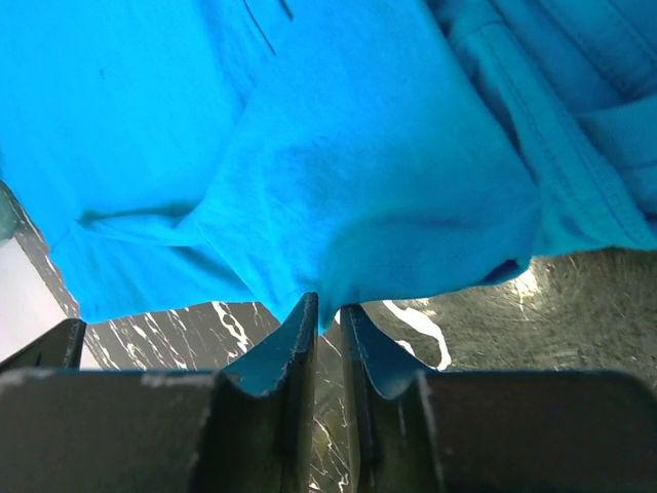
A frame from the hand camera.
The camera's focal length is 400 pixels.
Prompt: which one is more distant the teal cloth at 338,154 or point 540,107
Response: the teal cloth at 338,154

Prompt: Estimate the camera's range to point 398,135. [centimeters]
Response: 14.4 cm

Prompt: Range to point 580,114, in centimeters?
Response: 11.2 cm

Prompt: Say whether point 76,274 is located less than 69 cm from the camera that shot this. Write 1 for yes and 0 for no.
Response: 1

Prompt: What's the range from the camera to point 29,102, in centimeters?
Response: 35.2 cm

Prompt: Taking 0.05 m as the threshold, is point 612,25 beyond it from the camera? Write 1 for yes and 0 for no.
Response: 1

